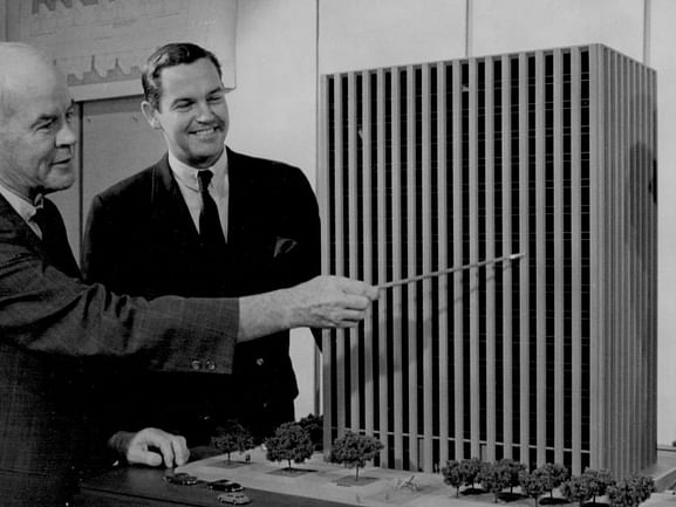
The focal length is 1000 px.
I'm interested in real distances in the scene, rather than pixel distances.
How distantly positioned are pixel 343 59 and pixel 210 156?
1.29 m

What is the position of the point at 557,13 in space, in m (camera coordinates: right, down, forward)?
(1.07, -1.17, 4.88)

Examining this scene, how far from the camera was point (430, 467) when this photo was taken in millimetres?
3431

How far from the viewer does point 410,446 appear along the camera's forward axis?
11.4 feet

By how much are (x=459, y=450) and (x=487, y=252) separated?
681 mm

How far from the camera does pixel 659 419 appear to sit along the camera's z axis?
4709 mm

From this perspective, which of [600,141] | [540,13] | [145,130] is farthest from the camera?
[145,130]

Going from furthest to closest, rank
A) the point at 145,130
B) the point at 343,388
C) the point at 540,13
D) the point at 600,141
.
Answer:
the point at 145,130
the point at 540,13
the point at 343,388
the point at 600,141

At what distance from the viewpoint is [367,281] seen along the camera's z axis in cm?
353

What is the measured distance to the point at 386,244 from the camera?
3505 millimetres

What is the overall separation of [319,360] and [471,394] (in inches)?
82.1

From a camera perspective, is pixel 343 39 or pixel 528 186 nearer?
pixel 528 186

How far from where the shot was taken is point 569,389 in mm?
3173

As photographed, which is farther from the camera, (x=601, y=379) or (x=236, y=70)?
(x=236, y=70)

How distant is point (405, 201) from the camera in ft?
11.4

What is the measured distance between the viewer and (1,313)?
3091mm

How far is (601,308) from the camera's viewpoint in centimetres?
310

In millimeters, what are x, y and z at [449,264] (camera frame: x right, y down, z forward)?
(377, 36, 3388)

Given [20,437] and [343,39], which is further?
[343,39]

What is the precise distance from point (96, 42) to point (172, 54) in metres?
1.90

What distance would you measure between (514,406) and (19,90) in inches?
76.3

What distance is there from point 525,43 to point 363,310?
2292 mm

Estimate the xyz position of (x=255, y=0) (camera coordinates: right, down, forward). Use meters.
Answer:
(-0.46, -1.41, 5.57)
